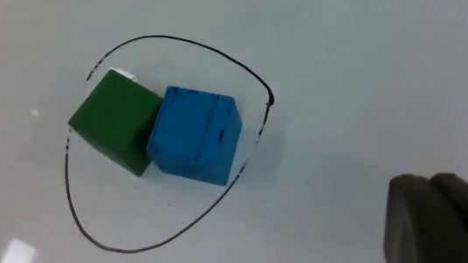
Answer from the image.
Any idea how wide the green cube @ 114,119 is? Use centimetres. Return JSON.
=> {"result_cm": 5.3}
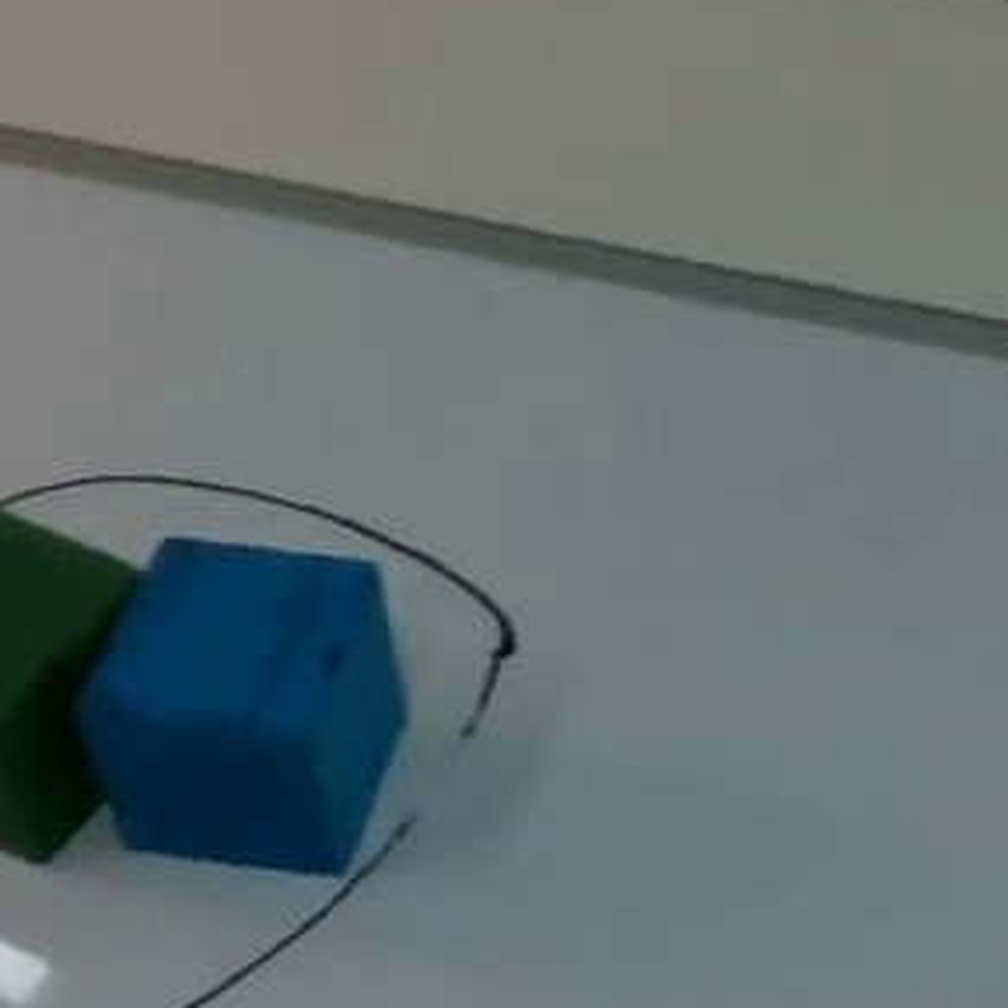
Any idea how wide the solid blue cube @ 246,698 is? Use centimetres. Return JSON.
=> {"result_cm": 7.1}
